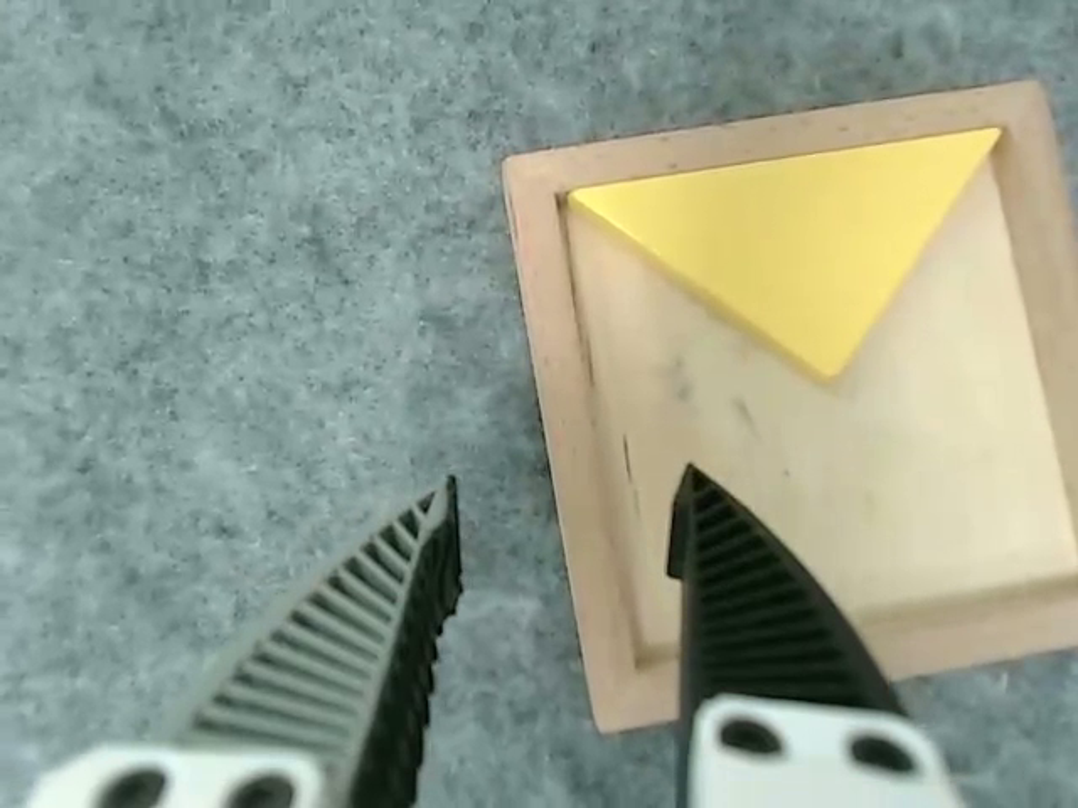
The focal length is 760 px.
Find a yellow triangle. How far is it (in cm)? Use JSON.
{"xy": [792, 238], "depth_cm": 16.3}
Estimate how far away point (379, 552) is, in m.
0.106
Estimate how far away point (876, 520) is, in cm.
16.6
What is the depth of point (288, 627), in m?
0.091
